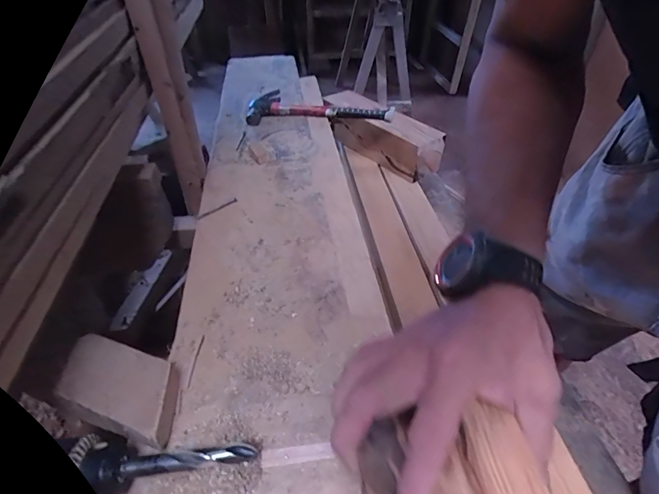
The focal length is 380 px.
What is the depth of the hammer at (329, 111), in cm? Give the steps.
Opposite edges: (246, 112), (394, 107)
Actual size across the line of sight ≈ 34.8 cm
Size in the image = sqrt((394 - 246)^2 + (112 - 107)^2) = 148 px
Distance = focal length * actual size / size in the image = 380 * 34.8 / 148 = 89.4 cm
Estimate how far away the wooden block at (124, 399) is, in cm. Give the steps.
Opposite edges: (62, 370), (175, 413)
Actual size across the line of sight ≈ 12.0 cm
Size in the image = sqrt((175 - 62)^2 + (413 - 370)^2) = 121 px
Distance = focal length * actual size / size in the image = 380 * 12.0 / 121 = 37.7 cm
